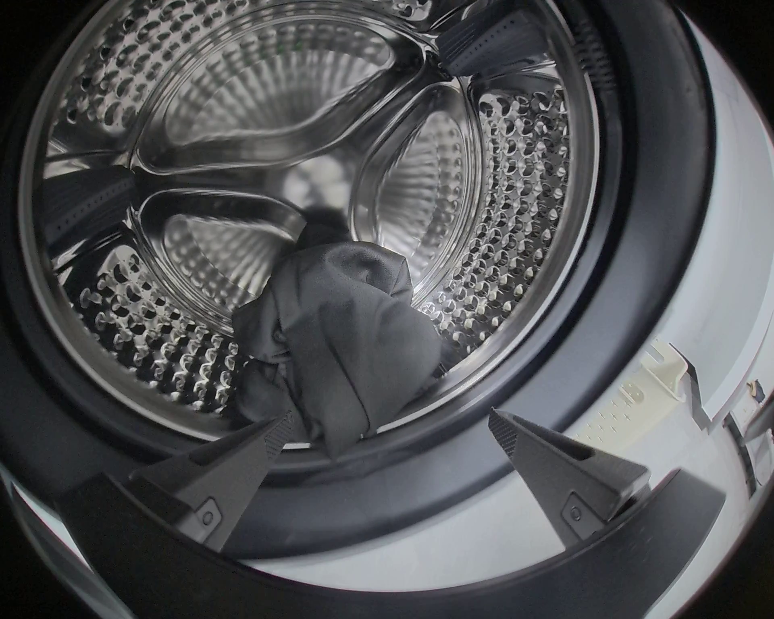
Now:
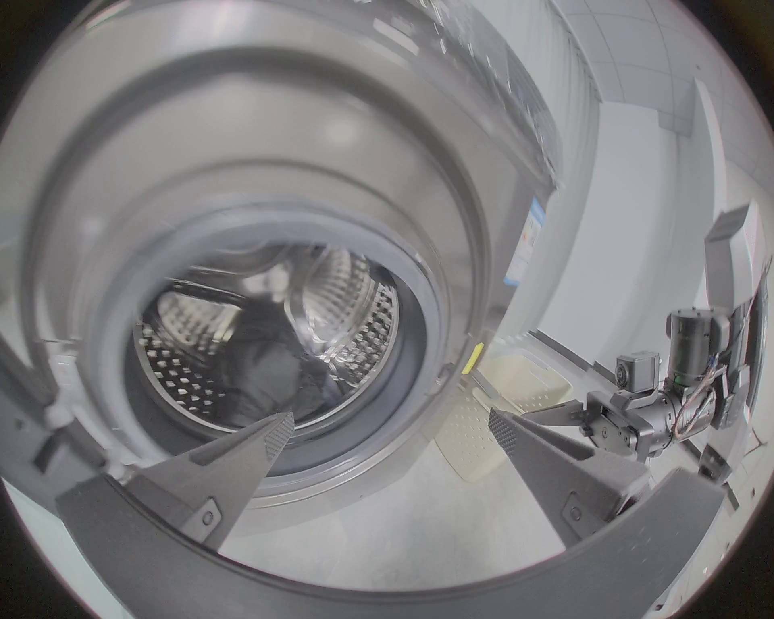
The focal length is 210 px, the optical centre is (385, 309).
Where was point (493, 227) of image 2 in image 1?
out of view
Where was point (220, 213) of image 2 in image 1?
moved
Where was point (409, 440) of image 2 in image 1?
hidden
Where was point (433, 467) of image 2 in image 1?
hidden
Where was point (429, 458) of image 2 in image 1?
hidden
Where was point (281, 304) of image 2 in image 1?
[341, 218]
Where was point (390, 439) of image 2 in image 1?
hidden
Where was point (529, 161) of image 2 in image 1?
out of view
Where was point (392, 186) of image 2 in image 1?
out of view
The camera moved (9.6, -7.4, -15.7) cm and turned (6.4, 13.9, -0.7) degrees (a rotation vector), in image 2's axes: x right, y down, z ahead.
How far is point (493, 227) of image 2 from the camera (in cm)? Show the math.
Same point in image 1: out of view, so can't triangulate
Estimated depth: about 18.2 cm
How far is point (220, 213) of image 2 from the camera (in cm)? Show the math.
Same point in image 1: it moved, so can't triangulate
Estimated depth: about 7.6 cm
